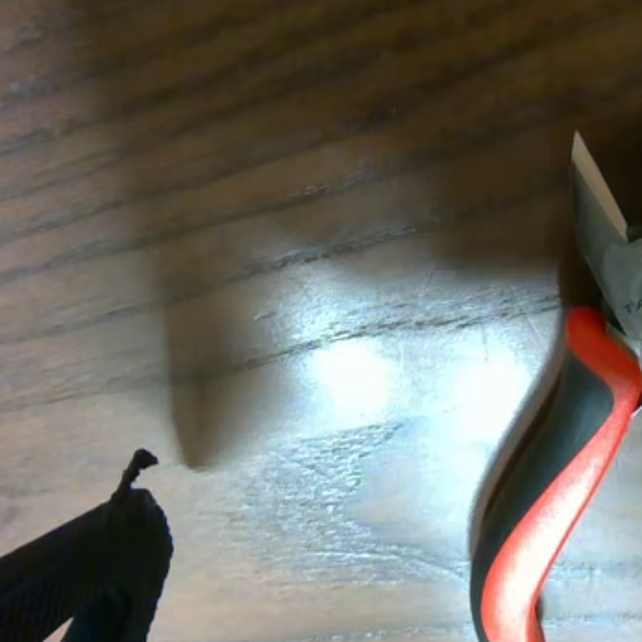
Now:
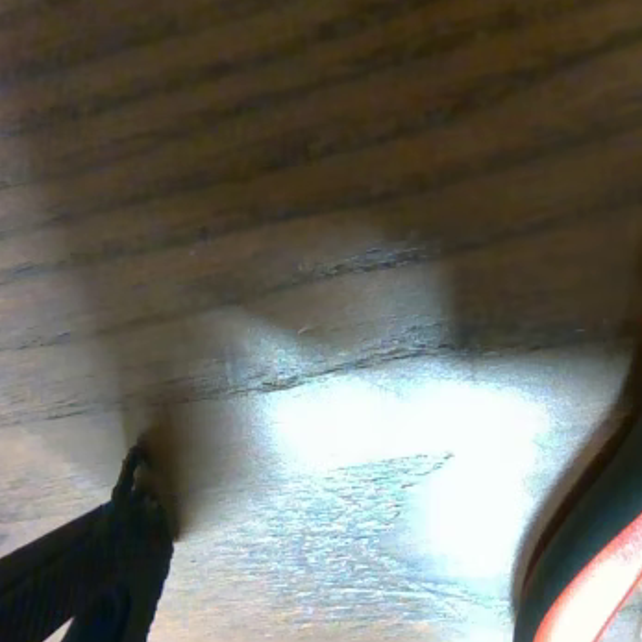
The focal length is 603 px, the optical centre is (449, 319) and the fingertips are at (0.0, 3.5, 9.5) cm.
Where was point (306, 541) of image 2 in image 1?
[279, 508]
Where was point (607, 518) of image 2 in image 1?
[535, 484]
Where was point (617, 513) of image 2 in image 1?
[541, 479]
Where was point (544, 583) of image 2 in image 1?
[488, 543]
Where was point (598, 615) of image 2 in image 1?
[532, 578]
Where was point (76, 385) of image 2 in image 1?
[69, 371]
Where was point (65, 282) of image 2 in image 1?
[52, 280]
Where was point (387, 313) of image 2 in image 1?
[331, 298]
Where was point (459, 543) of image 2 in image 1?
[416, 508]
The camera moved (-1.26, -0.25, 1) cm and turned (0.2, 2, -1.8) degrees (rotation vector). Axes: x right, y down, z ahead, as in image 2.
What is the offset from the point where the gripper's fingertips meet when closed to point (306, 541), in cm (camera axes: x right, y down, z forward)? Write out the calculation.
Match in image 1: (279, 508)
Lens distortion: small
Corrected for the turn = (279, 508) rotated by (-0.2, -2, 1.8) degrees = (250, 507)
Shift in x = 250 - 306 = -56 px
Pixels from centre = 250 - 449 = -199 px
Depth = (focal length · move right - pixels from centre · move ahead) / shift = (603 · (-1.26) - (-199) · 1) / (-56) = (-759.78 - (-199)) / (-56) = -560.78 / (-56) = 10.0 cm
Right of the camera = (x - centre x) · depth / focal length = (306 - 449) · 10.0 / 603 = -2.4 cm
Down from the camera = (y - centre y) · depth / focal length = (541 - 319) · 10.0 / 603 = 3.7 cm
Offset = (right, down, depth) - fingertips = (-2.4, 3.7, 10.0) - (0.0, 3.5, 9.5) = (-2.4, 0.2, 0.5) cm
Between the fingers? maybe
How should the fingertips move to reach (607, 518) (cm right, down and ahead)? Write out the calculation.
Match in image 1: (535, 484)
Lens distortion: small
Corrected for the turn = (535, 484) rotated by (-0.2, -2, 1.8) degrees = (508, 488)
Shift in x = 508 - 607 = -99 px
Pixels from centre = 508 - 449 = 59 px
Depth = (focal length · move right - pixels from centre · move ahead) / shift = (603 · (-1.26) - 59 · 1) / (-99) = (-759.78 - 59) / (-99) = -818.78 / (-99) = 8.3 cm
Right of the camera = (x - centre x) · depth / focal length = (607 - 449) · 8.3 / 603 = 2.2 cm
Down from the camera = (y - centre y) · depth / focal length = (518 - 319) · 8.3 / 603 = 2.7 cm
Offset = (right, down, depth) - fingertips = (2.2, 2.7, 8.3) - (0.0, 3.5, 9.5) = (2.2, -0.8, -1.2) cm
Between the fingers? maybe
